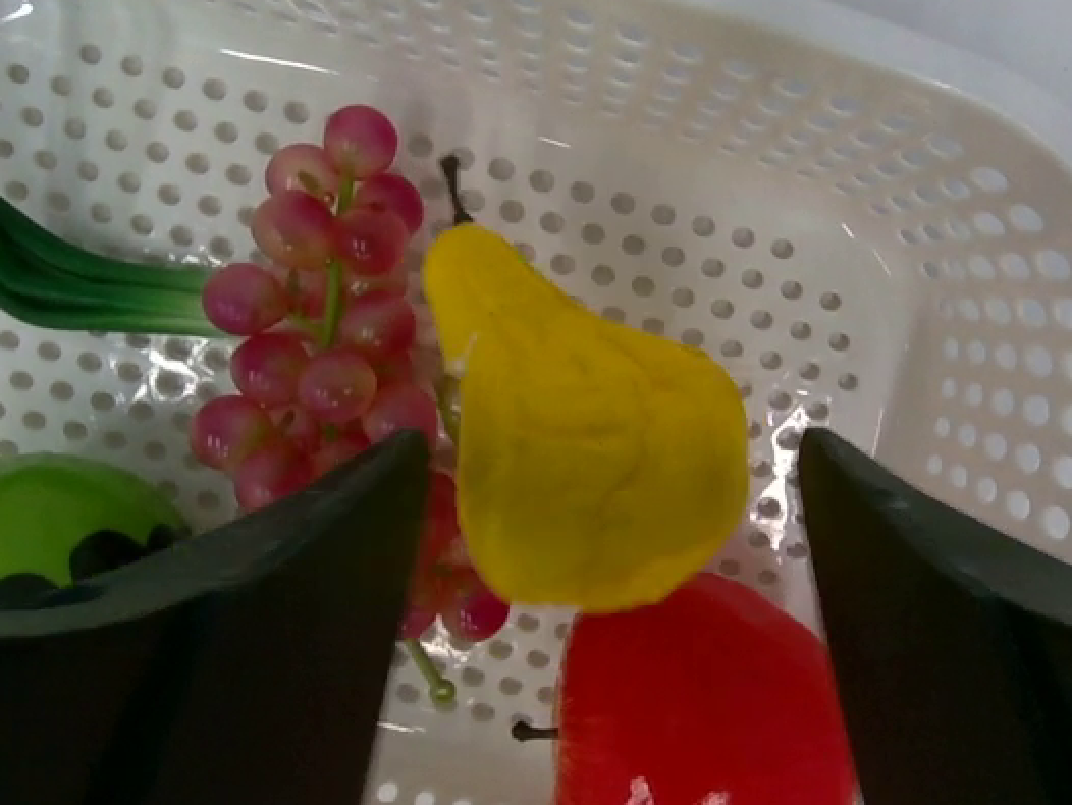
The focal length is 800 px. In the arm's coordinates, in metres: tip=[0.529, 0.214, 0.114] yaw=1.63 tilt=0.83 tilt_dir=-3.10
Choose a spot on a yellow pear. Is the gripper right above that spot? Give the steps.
Yellow pear: at (602, 481)
Where the gripper would land: (611, 443)
Error right in the picture ≈ -0.001 m
Error up in the picture ≈ -0.005 m
Picture right, in the arm's axes = (cos(yaw), sin(yaw)) = (cos(1.63), sin(1.63)) = (-0.059, 0.998)
Picture up, in the arm's axes = (-sin(yaw), cos(yaw)) = (-0.998, -0.059)
Move = error right × picture right + error up × picture up = -0.001 × (-0.059, 0.998) + (-0.005) × (-0.998, -0.059) = (0.005, -0.001) m
Target = tip + move = (0.529, 0.214) + (0.005, -0.001) = (0.534, 0.213) m
Length of the move = √(0.005² + (-0.001)²) = 0.005 m
Lined up (within 0.02 m)? 0.005 < 0.02, so yes
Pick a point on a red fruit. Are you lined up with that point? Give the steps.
Red fruit: at (665, 724)
Where the gripper would land: (611, 443)
Error right in the picture ≈ 0.013 m
Error up in the picture ≈ -0.067 m
Picture right, in the arm's axes = (cos(yaw), sin(yaw)) = (cos(1.63), sin(1.63)) = (-0.059, 0.998)
Picture up, in the arm's axes = (-sin(yaw), cos(yaw)) = (-0.998, -0.059)
Move = error right × picture right + error up × picture up = 0.013 × (-0.059, 0.998) + (-0.067) × (-0.998, -0.059) = (0.066, 0.017) m
Target = tip + move = (0.529, 0.214) + (0.066, 0.017) = (0.595, 0.231) m
Length of the move = √(0.066² + 0.017²) = 0.068 m
Lined up (within 0.02 m)? 0.068 ≥ 0.02, so no
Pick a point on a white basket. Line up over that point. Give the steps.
White basket: at (765, 176)
Where the gripper would land: (611, 443)
Error right in the picture ≈ 0.043 m
Error up in the picture ≈ 0.062 m
Picture right, in the arm's axes = (cos(yaw), sin(yaw)) = (cos(1.63), sin(1.63)) = (-0.059, 0.998)
Picture up, in the arm's axes = (-sin(yaw), cos(yaw)) = (-0.998, -0.059)
Move = error right × picture right + error up × picture up = 0.043 × (-0.059, 0.998) + 0.062 × (-0.998, -0.059) = (-0.064, 0.039) m
Target = tip + move = (0.529, 0.214) + (-0.064, 0.039) = (0.465, 0.253) m
Length of the move = √((-0.064)² + 0.039²) = 0.075 m
Already lined up (within 0.02 m)? 0.075 ≥ 0.02, so no
